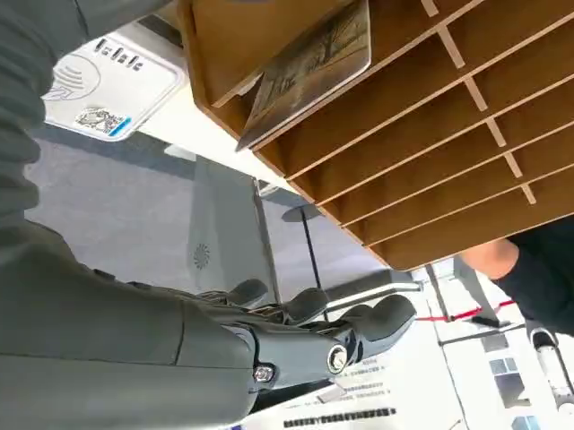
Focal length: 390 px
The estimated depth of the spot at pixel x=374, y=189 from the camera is 22 cm.
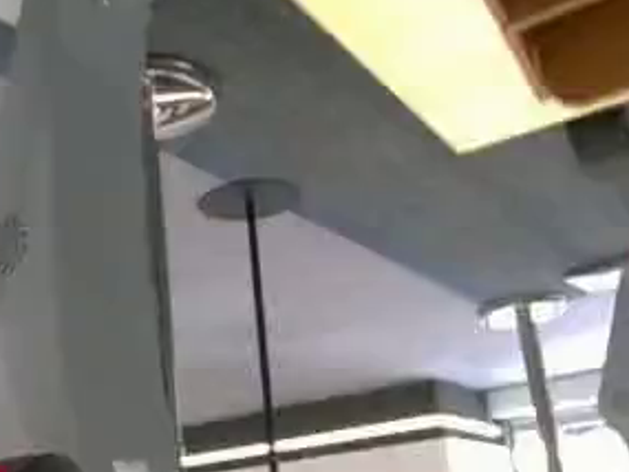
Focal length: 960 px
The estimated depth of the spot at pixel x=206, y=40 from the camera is 190 cm.
